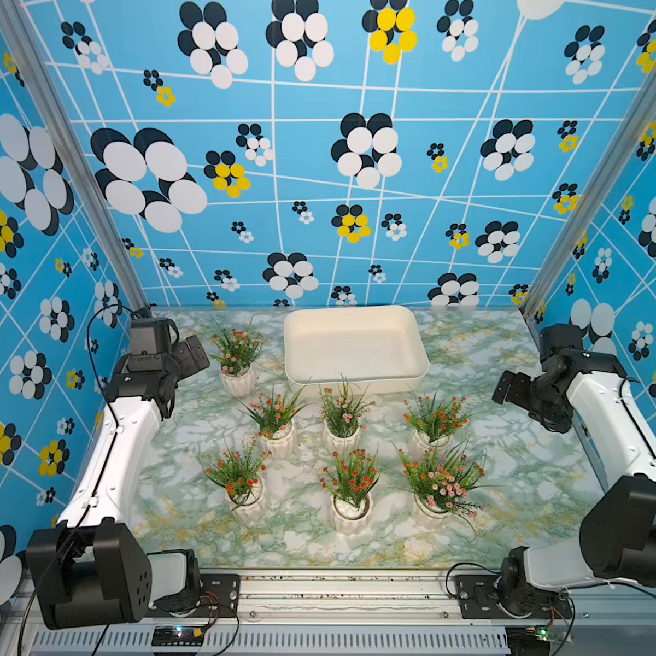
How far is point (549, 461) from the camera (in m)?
0.919
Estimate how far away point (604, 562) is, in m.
0.445
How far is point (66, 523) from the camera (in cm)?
41.4
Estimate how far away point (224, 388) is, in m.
1.012
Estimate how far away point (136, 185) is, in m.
0.956
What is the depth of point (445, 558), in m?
0.796
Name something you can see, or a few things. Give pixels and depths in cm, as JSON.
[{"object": "front left potted gypsophila", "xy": [240, 473], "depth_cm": 78.7}, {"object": "middle centre potted gypsophila", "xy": [343, 410], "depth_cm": 85.9}, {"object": "white plastic storage box", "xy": [381, 348], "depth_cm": 115.1}, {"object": "front right pink potted gypsophila", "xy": [441, 484], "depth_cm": 73.4}, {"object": "front centre potted gypsophila", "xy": [352, 479], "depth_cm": 74.4}, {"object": "middle left potted gypsophila", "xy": [274, 414], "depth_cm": 85.0}]
